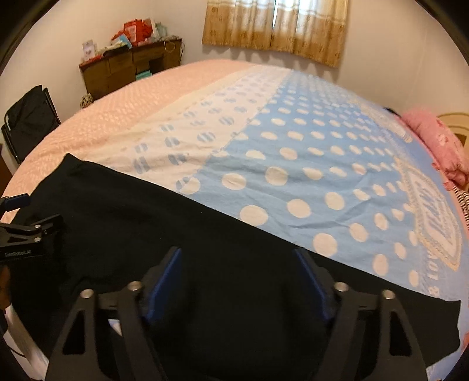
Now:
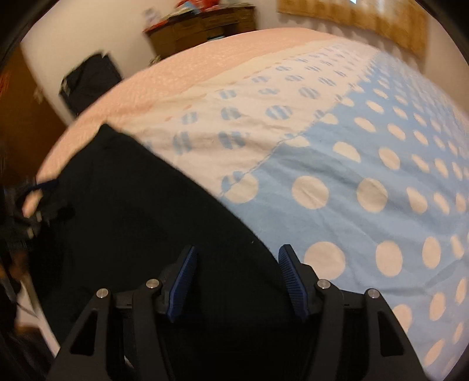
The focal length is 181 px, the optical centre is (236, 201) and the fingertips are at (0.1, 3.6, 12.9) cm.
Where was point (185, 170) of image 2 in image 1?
[148, 182]
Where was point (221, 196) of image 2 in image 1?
[177, 192]
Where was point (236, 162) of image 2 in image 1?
[182, 172]
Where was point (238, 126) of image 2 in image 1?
[179, 150]
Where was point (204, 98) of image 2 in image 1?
[149, 131]
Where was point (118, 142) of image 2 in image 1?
[86, 168]
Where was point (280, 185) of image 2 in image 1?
[214, 180]
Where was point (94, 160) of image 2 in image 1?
[65, 185]
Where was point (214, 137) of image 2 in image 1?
[165, 158]
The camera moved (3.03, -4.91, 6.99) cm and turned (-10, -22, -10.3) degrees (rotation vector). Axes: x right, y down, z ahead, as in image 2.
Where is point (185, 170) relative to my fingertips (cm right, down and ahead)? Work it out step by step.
Same point in image 1: (148, 182)
Lens distortion: too large to triangulate
Depth ≈ 16.7 cm
Right of the camera ≈ -4.9 cm
Down from the camera ≈ -3.0 cm
From the fingertips = (right, down, depth) - fingertips = (-4.9, -3.0, 16.7) - (0.1, 3.6, 12.9) = (-5.0, -6.6, 3.8) cm
Would the fingertips close on that exact spot? no
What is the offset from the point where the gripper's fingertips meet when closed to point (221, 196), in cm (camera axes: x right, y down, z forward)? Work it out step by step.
Same point in image 1: (177, 192)
Lens distortion: small
Corrected for the turn = (177, 192) rotated by (10, 22, 10.3) degrees = (253, 157)
Parallax in y = 157 - 196 = -39 px
Pixels from centre = 157 - 201 = -44 px
Depth = (focal length * move down - pixels from centre * move ahead) / parallax = (181 * (-4.91) - (-44) * 6.99) / (-39) = (-888.71 - (-307.56)) / (-39) = -581.15 / (-39) = 14.9 cm
Right of the camera = (x - centre x) * depth / focal length = (221 - 236) * 14.9 / 181 = -1.2 cm
Down from the camera = (y - centre y) * depth / focal length = (196 - 201) * 14.9 / 181 = -0.4 cm
From the fingertips = (right, down, depth) - fingertips = (-1.2, -0.4, 14.9) - (0.1, 3.6, 12.9) = (-1.3, -4.0, 2.0) cm
Would the fingertips close on that exact spot? no
